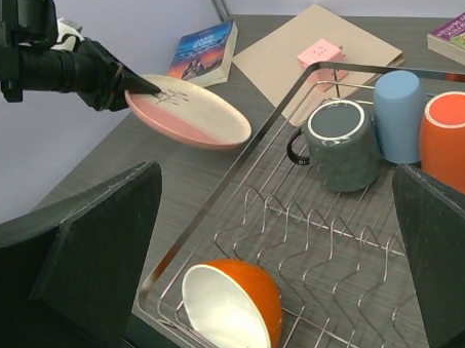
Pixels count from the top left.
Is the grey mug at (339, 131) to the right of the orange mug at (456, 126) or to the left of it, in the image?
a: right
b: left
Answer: b: left
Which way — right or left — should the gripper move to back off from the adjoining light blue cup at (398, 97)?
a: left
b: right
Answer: a: left
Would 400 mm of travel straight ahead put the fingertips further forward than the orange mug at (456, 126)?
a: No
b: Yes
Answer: b: Yes
